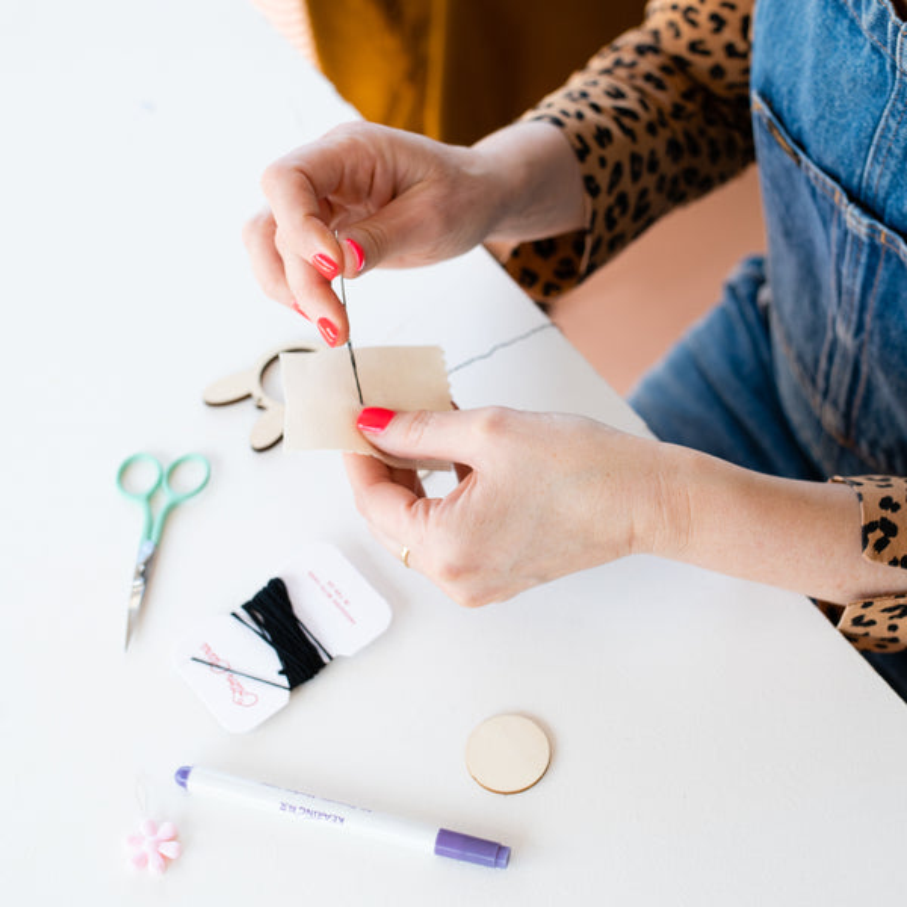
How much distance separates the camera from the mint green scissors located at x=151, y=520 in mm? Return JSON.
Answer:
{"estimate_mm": 576}
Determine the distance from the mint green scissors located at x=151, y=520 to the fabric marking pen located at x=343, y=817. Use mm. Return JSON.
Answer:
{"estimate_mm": 160}
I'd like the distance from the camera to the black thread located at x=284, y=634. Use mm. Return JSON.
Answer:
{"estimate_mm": 543}
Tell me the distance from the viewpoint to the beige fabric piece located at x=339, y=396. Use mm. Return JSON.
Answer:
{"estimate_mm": 548}
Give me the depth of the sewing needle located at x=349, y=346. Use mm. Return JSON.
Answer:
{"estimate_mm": 559}
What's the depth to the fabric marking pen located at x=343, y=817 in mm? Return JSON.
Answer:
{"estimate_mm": 500}
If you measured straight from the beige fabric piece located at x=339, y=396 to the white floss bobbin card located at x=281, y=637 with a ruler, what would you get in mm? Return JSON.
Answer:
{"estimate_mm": 102}
